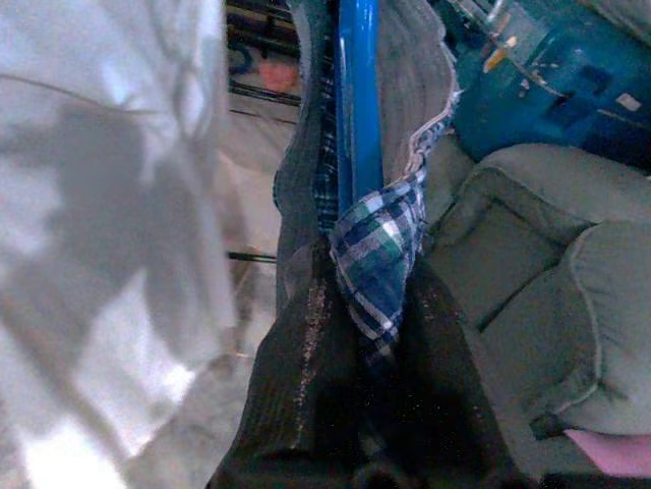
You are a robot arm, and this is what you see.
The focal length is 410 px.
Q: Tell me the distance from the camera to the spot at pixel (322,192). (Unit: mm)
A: 134
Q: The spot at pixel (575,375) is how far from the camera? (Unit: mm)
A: 492
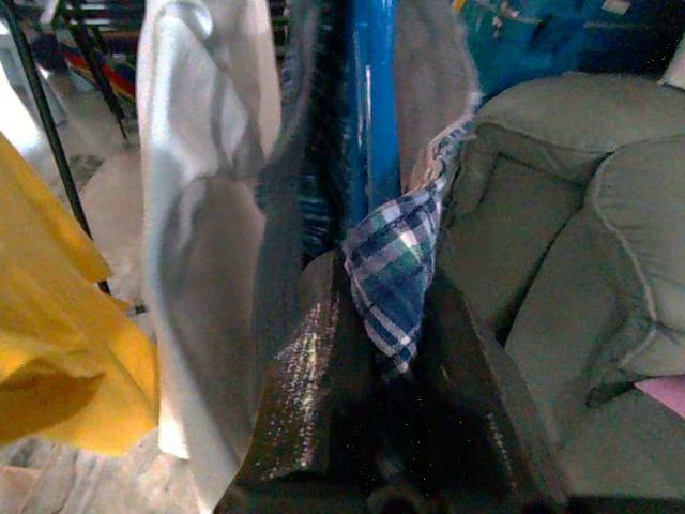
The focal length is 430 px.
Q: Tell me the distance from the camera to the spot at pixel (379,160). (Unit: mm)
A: 103
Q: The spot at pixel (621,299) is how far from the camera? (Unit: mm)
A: 484
